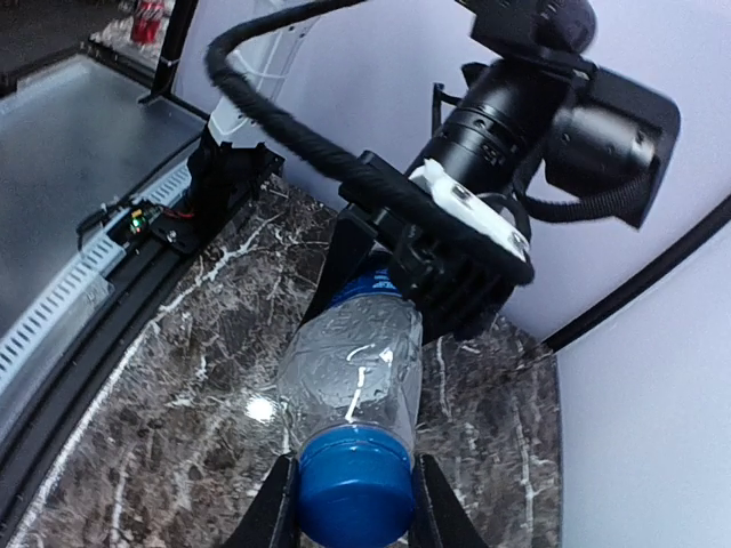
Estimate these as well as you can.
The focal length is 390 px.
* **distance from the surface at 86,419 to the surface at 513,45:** 46.4 cm
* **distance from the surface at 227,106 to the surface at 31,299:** 32.1 cm
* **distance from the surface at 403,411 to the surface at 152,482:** 34.1 cm
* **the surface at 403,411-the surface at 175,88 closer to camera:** the surface at 403,411
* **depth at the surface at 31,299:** 34.0 cm
